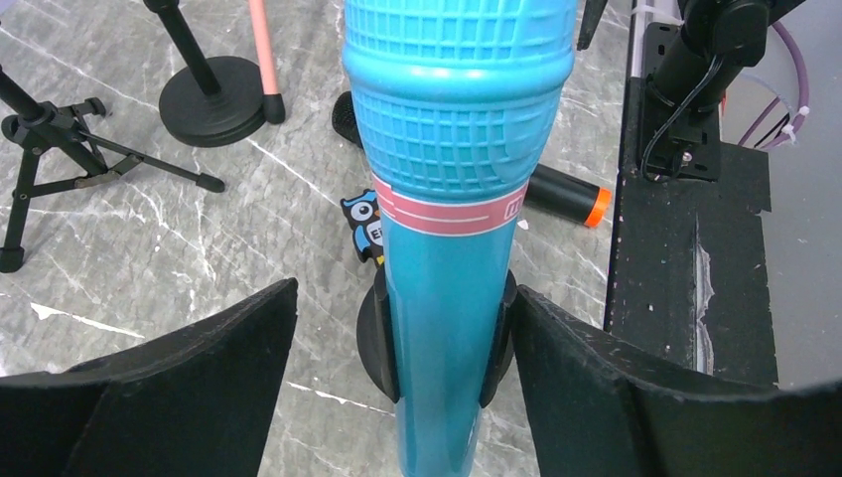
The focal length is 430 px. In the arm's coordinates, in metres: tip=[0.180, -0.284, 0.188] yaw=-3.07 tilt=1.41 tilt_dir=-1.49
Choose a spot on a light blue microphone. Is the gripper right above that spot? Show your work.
Light blue microphone: pixel (452, 199)
Spot straight below the gripper: (402, 291)
Error right in the picture ≈ 0.014 m
Error up in the picture ≈ -0.009 m, after correcting for the viewing angle (in raw pixels, the point is above the landing spot)
Picture right, in the arm's axes = (cos(yaw), sin(yaw)) = (cos(-3.07), sin(-3.07)) = (-0.997, -0.072)
Picture up, in the arm's axes = (-sin(yaw), cos(yaw)) = (0.072, -0.997)
Move = error right × picture right + error up × picture up = 0.014 × (-0.997, -0.072) + (-0.009) × (0.072, -0.997) = (-0.015, 0.008) m
New position = tip + move = (0.180, -0.284) + (-0.015, 0.008) = (0.165, -0.276) m
Distance to move = √((-0.015)² + 0.008²) = 0.017 m
Lined up (within 0.02 m)? 0.017 < 0.02, so yes
